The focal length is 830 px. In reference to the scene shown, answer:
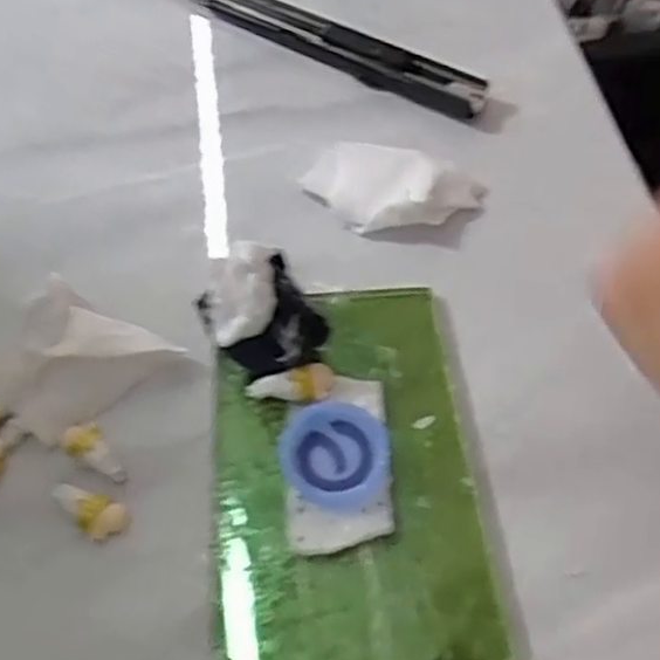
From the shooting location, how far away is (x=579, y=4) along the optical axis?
54.5 cm

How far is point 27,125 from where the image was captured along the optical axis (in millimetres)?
296

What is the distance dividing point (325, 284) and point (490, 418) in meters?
0.063

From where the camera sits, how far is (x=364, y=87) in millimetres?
290

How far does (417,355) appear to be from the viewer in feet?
0.754

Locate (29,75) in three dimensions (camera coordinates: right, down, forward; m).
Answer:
(-0.116, -0.098, 0.311)

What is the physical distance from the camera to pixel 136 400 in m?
0.232

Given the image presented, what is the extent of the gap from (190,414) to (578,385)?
106mm

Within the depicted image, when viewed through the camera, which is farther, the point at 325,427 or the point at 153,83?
the point at 153,83

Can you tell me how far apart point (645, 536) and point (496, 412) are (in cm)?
4.7

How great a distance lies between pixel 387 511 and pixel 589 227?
0.110 meters

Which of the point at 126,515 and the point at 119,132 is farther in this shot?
the point at 119,132

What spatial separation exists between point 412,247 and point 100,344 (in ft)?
0.317

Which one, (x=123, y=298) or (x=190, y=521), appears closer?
(x=190, y=521)

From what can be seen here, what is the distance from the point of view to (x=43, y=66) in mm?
313

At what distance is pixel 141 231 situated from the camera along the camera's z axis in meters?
0.267

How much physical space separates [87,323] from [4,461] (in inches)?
1.66

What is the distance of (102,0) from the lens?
325mm

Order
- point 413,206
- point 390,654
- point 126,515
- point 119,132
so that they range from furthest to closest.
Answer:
point 119,132 → point 413,206 → point 126,515 → point 390,654

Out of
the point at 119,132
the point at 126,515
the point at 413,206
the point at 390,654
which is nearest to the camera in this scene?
the point at 390,654

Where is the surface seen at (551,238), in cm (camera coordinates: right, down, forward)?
(6.8, -2.8, 25.2)

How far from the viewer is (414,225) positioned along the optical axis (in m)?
0.251

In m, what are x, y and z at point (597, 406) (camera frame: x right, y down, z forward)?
(0.070, 0.020, 0.220)
